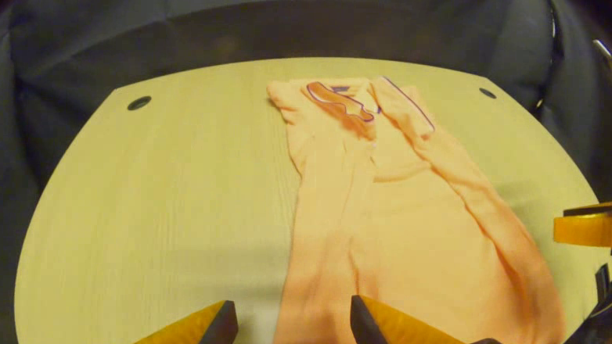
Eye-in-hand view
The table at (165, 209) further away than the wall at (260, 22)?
No.

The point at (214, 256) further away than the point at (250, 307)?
Yes.

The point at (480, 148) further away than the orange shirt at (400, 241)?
Yes.

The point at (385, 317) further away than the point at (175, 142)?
No.

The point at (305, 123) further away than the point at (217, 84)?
No.

